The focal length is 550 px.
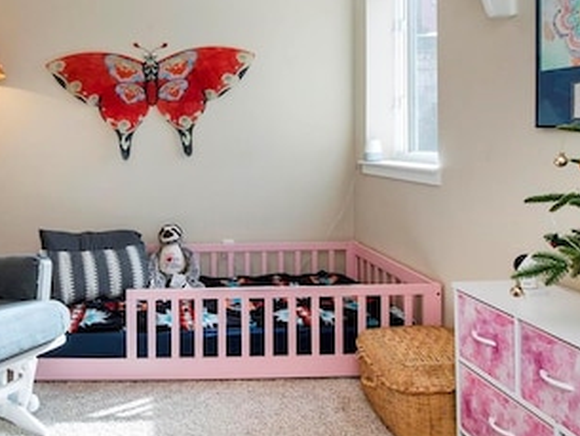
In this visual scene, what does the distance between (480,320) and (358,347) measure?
2.53 feet

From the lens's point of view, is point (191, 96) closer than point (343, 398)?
No

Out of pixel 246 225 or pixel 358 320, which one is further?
pixel 246 225

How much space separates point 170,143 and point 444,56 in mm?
1667

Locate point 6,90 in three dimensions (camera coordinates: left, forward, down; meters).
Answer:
(1.80, 3.15, -0.81)

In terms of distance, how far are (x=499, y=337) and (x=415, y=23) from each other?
1986 millimetres

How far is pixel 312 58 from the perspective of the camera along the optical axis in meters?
3.59

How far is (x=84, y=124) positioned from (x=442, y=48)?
2093 mm

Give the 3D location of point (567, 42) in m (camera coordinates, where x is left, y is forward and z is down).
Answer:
(-0.85, 1.92, -0.56)

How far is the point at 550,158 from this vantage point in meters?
2.06

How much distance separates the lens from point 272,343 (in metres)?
2.73

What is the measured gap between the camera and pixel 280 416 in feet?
7.81

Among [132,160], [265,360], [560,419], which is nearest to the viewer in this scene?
[560,419]

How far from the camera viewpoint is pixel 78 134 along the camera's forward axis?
329cm

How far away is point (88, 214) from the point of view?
3.35 meters

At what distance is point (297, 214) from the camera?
3.69 meters

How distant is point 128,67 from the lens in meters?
3.29

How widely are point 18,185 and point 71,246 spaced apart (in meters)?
0.67

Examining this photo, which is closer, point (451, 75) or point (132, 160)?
point (451, 75)

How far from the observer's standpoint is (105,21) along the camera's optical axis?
128 inches

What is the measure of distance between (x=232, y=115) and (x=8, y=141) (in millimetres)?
1461

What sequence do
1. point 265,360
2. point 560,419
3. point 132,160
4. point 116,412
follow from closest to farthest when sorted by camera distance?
point 560,419
point 116,412
point 265,360
point 132,160

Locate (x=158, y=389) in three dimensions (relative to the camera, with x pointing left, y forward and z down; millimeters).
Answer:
(617, 2522, 789)
